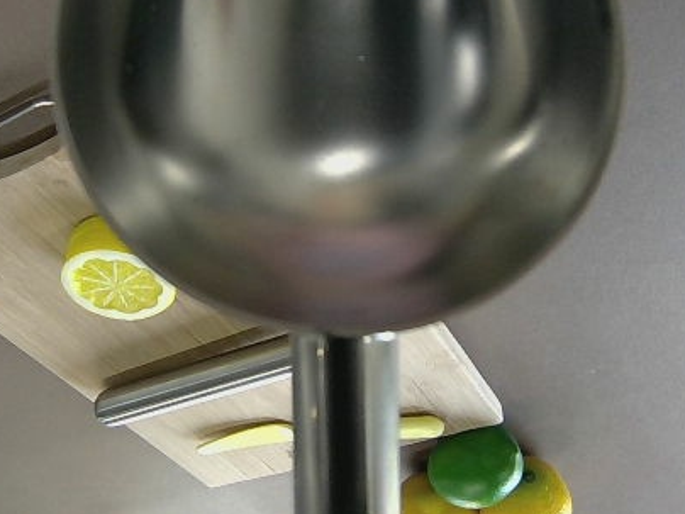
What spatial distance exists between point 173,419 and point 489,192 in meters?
0.457

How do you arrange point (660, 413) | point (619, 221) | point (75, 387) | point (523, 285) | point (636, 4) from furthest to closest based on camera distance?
1. point (660, 413)
2. point (75, 387)
3. point (523, 285)
4. point (619, 221)
5. point (636, 4)

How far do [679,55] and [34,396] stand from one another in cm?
45.5

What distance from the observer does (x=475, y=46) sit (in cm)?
10.7

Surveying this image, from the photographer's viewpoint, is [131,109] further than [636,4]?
No

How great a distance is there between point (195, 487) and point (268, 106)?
59.1 centimetres

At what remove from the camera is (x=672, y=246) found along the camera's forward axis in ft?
1.405

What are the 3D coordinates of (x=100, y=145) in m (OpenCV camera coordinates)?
(-0.034, -0.016, 0.108)

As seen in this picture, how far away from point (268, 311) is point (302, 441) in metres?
0.021

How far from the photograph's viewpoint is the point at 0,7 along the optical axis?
1.044 ft

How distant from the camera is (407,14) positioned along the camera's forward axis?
0.349ft

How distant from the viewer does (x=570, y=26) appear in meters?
0.115

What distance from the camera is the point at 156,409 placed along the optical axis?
479 mm

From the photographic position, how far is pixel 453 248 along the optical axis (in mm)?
111

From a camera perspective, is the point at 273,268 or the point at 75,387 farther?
the point at 75,387

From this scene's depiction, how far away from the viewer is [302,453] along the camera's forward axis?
0.386 feet

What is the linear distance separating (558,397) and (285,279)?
0.464 metres

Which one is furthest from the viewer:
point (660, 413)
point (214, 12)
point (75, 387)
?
point (660, 413)

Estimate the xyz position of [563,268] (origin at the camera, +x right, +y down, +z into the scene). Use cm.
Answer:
(12.0, 0.6, 44.2)

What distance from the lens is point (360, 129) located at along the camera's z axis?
10.7 centimetres

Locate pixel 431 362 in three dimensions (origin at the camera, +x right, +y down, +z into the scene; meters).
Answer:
(0.053, 0.063, 0.483)

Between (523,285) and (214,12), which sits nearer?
(214,12)

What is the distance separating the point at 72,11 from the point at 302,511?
8.1cm
